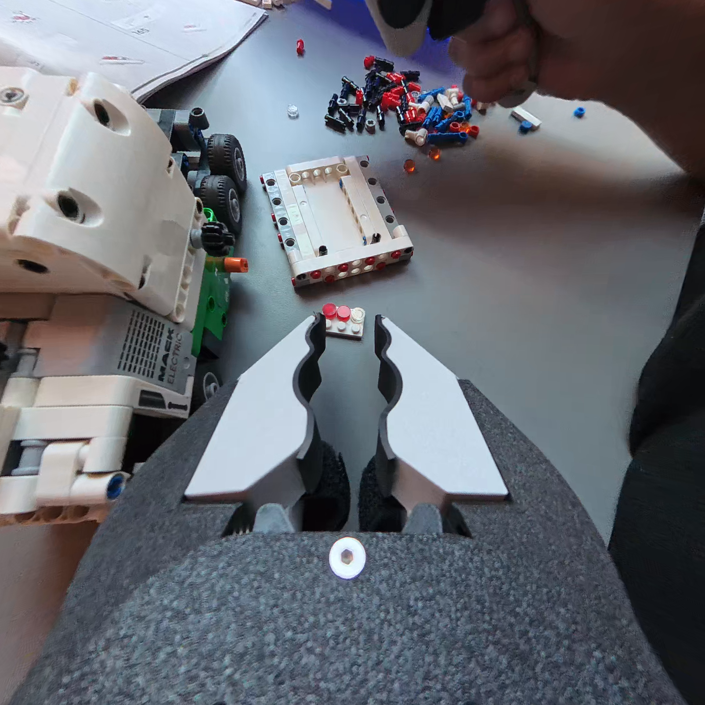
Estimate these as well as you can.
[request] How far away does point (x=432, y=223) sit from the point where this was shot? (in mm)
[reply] 197
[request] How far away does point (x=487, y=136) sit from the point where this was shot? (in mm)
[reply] 227
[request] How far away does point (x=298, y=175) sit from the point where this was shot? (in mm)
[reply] 194
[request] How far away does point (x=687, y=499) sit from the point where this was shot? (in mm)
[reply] 127
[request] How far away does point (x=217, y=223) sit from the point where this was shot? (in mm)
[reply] 114
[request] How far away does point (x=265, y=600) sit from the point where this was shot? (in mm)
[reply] 45
